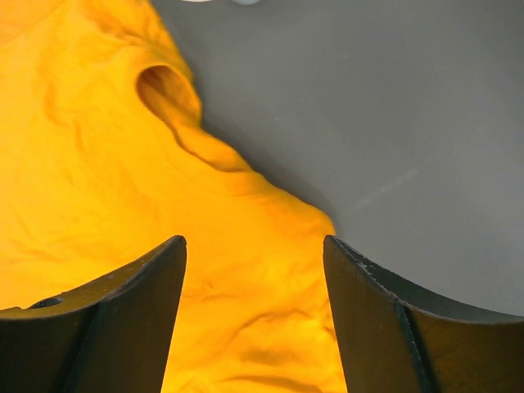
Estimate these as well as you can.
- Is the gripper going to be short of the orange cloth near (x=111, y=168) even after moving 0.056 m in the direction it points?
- yes
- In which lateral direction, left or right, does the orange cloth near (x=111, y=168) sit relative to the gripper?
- left
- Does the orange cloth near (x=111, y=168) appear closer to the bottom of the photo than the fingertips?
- no
